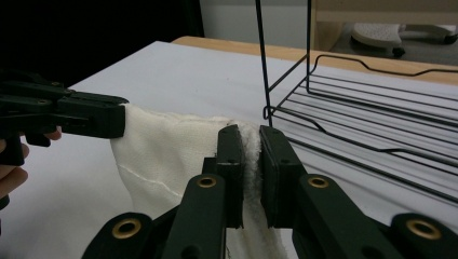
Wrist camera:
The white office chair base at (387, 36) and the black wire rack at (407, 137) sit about 1656 millimetres from each other.
